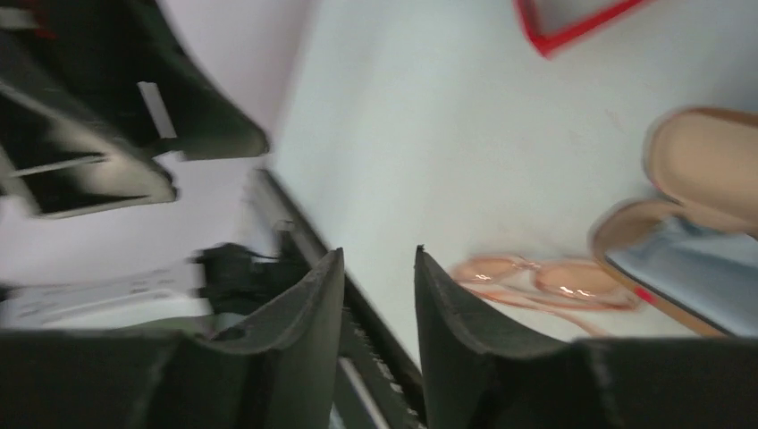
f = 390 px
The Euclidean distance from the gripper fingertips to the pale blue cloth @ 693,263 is 6.5 inches.
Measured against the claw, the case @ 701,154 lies right.
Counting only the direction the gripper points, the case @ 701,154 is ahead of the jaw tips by 2.5 inches.
